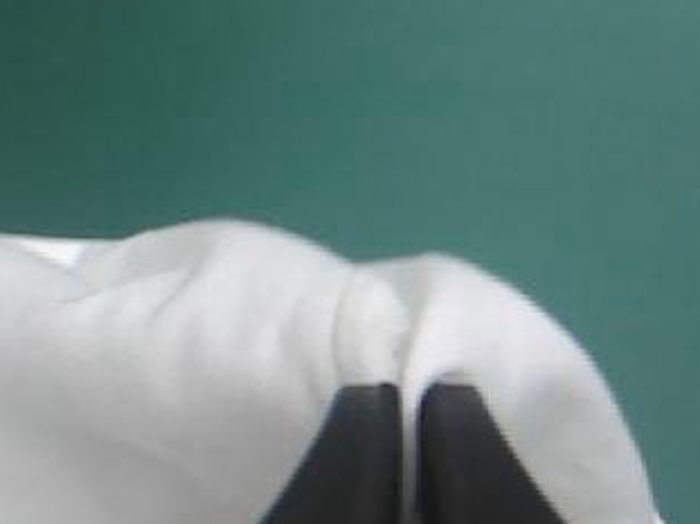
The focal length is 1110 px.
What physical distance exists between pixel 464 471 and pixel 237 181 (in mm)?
199

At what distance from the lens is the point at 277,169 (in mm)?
292

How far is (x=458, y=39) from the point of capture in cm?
30.7

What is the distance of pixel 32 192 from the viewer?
0.290m

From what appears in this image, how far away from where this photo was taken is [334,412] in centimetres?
11.2

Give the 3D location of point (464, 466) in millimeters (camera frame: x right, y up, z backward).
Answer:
(10, -18, -99)

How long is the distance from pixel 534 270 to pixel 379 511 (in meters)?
0.194

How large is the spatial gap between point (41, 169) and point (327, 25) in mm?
86

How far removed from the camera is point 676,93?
0.300 meters

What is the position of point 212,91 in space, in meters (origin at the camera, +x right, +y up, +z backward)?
(-0.037, 0.047, -0.301)

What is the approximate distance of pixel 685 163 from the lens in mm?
292

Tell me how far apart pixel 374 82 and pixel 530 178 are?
0.050 metres

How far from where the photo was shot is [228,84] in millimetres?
301

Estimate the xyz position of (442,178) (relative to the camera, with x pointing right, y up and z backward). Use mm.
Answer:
(24, 22, -290)

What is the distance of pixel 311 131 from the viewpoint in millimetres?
296

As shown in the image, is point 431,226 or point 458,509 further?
point 431,226

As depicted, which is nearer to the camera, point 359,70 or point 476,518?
point 476,518

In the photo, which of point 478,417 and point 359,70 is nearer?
point 478,417

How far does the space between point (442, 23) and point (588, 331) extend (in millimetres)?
97

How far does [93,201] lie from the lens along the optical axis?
11.35 inches
